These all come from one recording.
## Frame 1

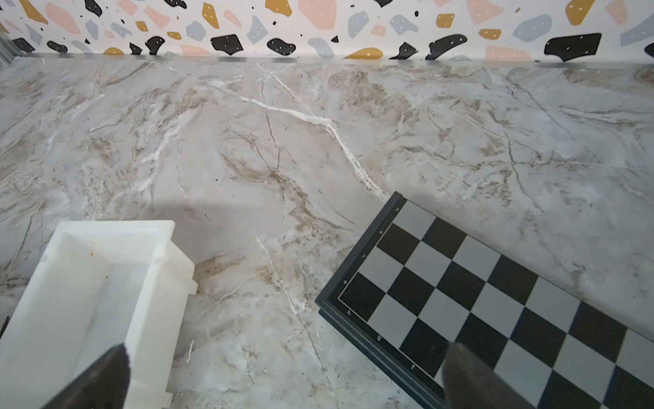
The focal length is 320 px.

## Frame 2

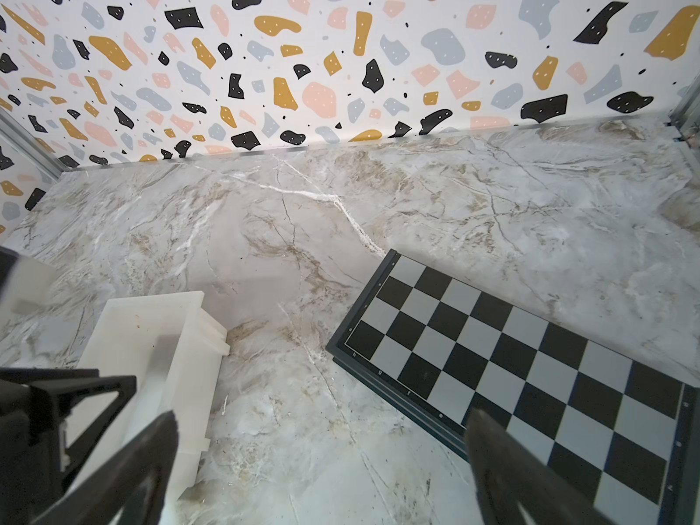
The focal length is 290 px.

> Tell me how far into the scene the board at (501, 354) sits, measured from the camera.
About 25.5 cm
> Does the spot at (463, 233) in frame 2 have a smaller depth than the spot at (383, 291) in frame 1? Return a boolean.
False
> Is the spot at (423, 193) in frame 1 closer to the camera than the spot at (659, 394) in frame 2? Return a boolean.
False
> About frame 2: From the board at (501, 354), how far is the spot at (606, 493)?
About 9.3 cm
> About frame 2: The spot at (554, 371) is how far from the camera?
About 24.3 cm
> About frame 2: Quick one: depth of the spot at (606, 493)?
About 20.4 cm
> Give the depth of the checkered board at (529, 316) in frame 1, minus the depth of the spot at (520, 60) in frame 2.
-15.1 cm
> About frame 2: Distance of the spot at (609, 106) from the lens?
About 43.9 cm
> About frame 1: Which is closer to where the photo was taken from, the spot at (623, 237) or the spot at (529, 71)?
The spot at (623, 237)
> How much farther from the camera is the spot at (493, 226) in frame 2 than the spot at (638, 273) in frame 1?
6.2 cm
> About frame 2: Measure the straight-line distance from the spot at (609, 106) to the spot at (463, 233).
About 28.6 cm
